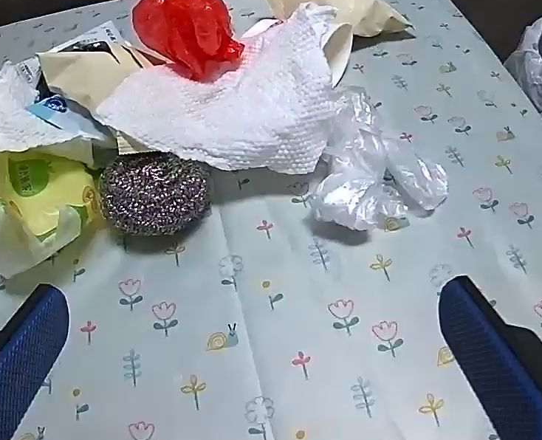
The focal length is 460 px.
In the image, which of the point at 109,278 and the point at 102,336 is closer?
the point at 102,336

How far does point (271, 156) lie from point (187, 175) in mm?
56

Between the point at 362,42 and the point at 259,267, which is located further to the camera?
the point at 362,42

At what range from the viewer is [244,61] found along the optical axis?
0.333 m

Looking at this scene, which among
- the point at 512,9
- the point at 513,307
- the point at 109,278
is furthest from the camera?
the point at 512,9

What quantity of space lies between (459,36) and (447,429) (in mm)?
385

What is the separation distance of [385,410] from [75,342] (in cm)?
19.1

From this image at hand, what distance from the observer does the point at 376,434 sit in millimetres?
225

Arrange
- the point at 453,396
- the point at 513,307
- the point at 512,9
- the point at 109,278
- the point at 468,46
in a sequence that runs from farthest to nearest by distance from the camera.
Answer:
1. the point at 512,9
2. the point at 468,46
3. the point at 109,278
4. the point at 513,307
5. the point at 453,396

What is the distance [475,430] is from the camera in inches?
8.59

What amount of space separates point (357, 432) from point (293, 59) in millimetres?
240

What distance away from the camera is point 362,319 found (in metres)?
0.266

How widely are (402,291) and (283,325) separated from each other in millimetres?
76

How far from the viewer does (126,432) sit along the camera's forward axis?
9.18 inches

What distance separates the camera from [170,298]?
0.283 m

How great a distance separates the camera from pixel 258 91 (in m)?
0.307

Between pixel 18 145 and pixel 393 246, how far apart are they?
25.9 cm

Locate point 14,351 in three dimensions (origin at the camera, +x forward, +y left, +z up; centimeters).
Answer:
(8.3, 5.3, -3.0)

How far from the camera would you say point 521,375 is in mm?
75

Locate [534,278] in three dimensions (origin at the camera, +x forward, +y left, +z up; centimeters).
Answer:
(26.6, -17.4, -4.5)

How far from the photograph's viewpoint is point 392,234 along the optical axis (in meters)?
0.298

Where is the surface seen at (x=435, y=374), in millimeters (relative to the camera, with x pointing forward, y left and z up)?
(241, -94, -91)

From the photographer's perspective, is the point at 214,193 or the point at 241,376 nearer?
the point at 241,376
